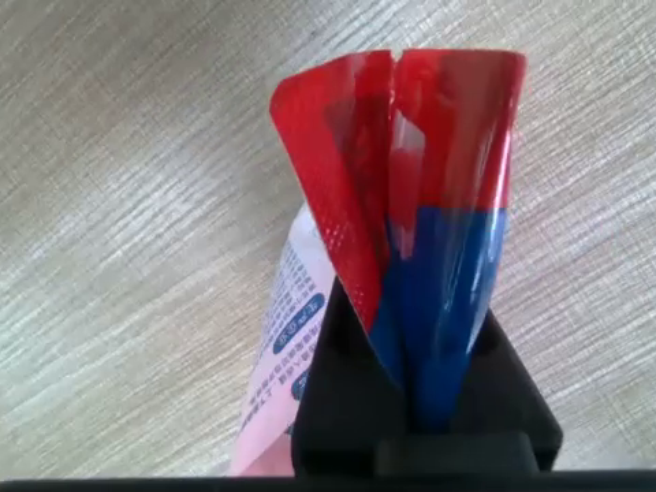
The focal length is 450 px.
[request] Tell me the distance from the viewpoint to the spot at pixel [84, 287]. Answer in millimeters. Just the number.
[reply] 217
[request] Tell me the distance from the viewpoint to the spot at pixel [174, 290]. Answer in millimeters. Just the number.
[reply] 210
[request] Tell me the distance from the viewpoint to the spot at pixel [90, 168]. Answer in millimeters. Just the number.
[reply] 204
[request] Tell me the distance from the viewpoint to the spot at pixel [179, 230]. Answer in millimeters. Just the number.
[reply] 203
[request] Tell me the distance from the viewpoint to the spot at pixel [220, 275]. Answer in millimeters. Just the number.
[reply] 204
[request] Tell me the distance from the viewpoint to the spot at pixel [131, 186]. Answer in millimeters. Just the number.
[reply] 202
